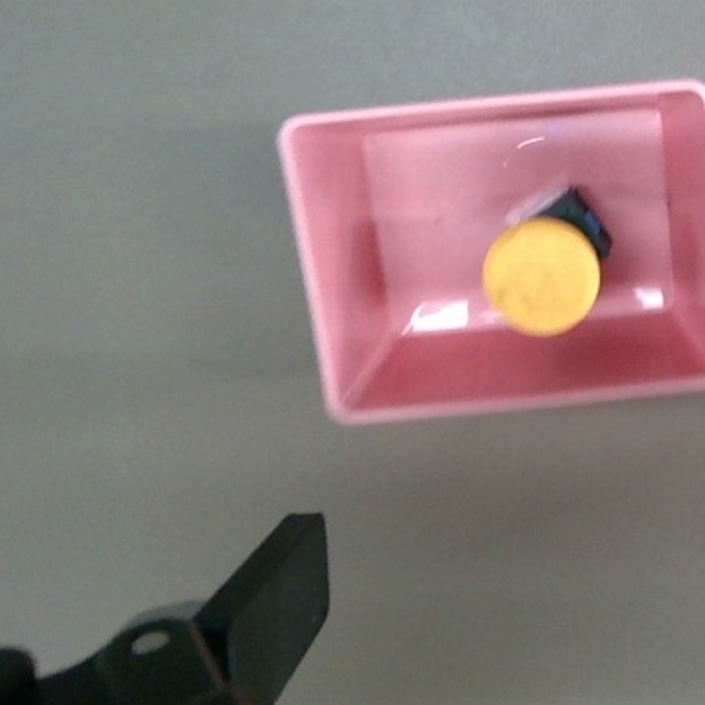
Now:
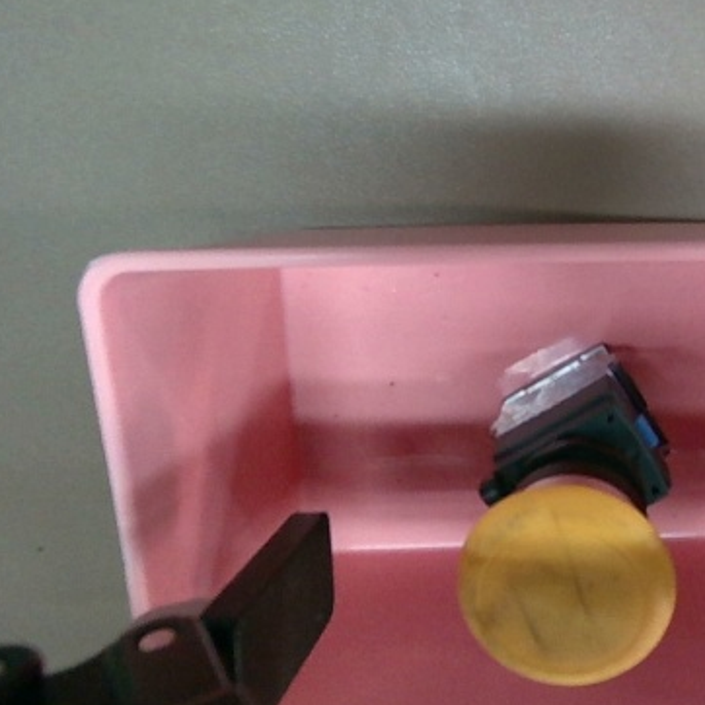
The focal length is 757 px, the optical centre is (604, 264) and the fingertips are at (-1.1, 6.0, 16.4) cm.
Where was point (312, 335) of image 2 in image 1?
[385, 191]
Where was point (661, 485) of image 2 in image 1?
[603, 250]
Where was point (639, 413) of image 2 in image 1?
[587, 212]
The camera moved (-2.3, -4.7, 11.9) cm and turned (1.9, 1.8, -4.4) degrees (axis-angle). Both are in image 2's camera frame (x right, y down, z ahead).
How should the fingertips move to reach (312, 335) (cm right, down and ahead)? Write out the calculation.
In image 1: (385, 191)
Lens distortion: small
Corrected for the turn = (385, 191) rotated by (-1.9, -1.8, 4.4) degrees = (365, 198)
Parallax in y = 198 - 335 = -137 px
Pixels from centre = 198 - 264 = -66 px
Depth = (focal length × move down - pixels from centre × move ahead) / parallax = (757 × (-4.7) - (-66) × 11.9) / (-137) = (-3557.9 - (-785.4)) / (-137) = -2772.5 / (-137) = 20.2 cm
Right of the camera = (x - centre x) × depth / focal length = (312 - 604) × 20.2 / 757 = -7.8 cm
Down from the camera = (y - centre y) × depth / focal length = (335 - 264) × 20.2 / 757 = 1.9 cm
From the fingertips = (right, down, depth) - fingertips = (-7.8, 1.9, 20.2) - (-1.1, 6.0, 16.4) = (-6.7, -4.1, 3.8) cm
Would closing now pinch that exact spot? no
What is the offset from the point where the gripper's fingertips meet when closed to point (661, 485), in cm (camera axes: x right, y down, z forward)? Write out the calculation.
In image 1: (603, 250)
Lens distortion: small
Corrected for the turn = (603, 250) rotated by (-1.9, -1.8, 4.4) degrees = (579, 274)
Parallax in y = 274 - 485 = -211 px
Pixels from centre = 274 - 264 = 10 px
Depth = (focal length × move down - pixels from centre × move ahead) / parallax = (757 × (-4.7) - 10 × 11.9) / (-211) = (-3557.9 - 119) / (-211) = -3676.9 / (-211) = 17.4 cm
Right of the camera = (x - centre x) × depth / focal length = (661 - 604) × 17.4 / 757 = 1.3 cm
Down from the camera = (y - centre y) × depth / focal length = (485 - 264) × 17.4 / 757 = 5.1 cm
From the fingertips = (right, down, depth) - fingertips = (1.3, 5.1, 17.4) - (-1.1, 6.0, 16.4) = (2.4, -0.9, 1.0) cm
Would closing now pinch that exact spot? maybe
